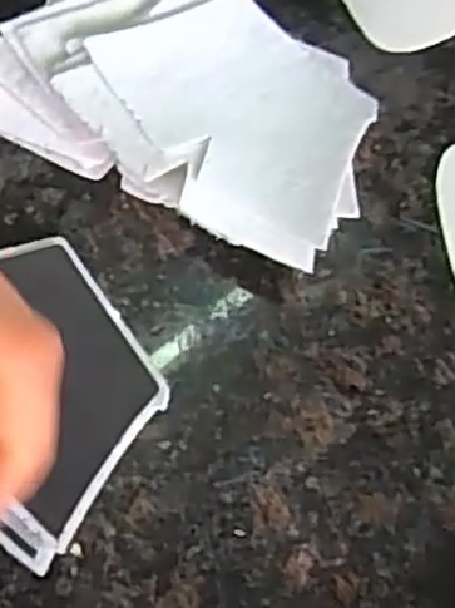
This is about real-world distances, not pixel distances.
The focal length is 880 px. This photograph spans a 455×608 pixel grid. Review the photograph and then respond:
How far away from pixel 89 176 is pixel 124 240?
0.089ft

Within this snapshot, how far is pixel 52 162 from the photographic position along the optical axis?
1.064ft

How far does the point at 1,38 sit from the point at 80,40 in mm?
30

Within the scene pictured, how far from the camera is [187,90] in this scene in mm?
314

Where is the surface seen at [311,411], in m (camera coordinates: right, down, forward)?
(0.030, 0.038, 0.318)

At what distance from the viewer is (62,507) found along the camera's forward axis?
0.948 feet

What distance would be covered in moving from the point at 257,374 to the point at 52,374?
13.4cm

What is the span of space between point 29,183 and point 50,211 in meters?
0.013

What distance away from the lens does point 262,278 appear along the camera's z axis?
1.071 ft

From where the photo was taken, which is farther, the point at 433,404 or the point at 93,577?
the point at 433,404

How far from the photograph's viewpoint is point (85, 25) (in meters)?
0.319

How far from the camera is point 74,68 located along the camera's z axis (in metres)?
0.313

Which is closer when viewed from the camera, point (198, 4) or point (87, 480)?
point (87, 480)

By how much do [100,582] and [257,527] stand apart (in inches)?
2.19

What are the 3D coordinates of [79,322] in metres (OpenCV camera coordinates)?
(-0.052, 0.006, 0.306)

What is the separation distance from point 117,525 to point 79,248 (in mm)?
98

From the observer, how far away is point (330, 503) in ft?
1.021

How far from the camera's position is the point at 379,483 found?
31.5 centimetres

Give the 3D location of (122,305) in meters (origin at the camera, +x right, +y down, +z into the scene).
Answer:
(-0.038, 0.000, 0.317)

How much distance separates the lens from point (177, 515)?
302mm
